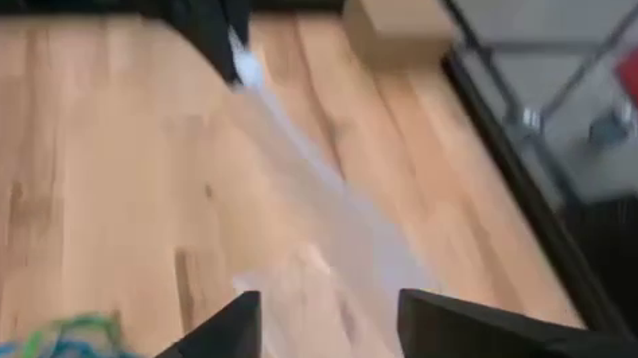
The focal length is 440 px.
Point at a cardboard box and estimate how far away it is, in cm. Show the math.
Location: (399, 26)
Opposite edges: (345, 28), (454, 28)
Size in the image = 454 − 345 = 109 px
Actual size ≈ 13.4 cm
Distance = focal length × actual size / size in the image = 440 × 13.4 / 109 = 54.1 cm
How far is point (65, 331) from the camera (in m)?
0.332
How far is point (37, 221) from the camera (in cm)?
37.4
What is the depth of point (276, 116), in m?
0.479
